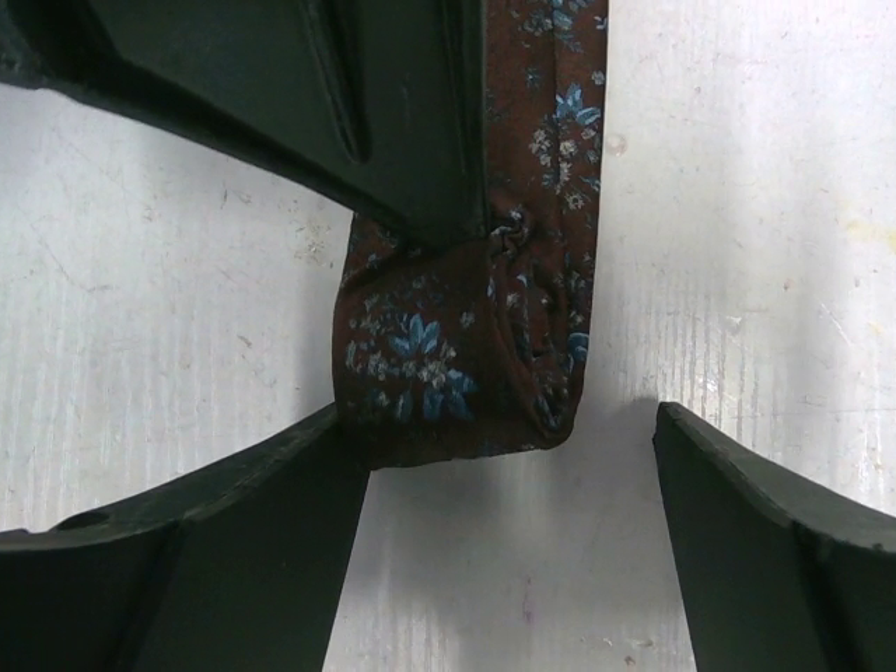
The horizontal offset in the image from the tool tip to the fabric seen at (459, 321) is 0.9 centimetres left.
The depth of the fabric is 11.6 centimetres.
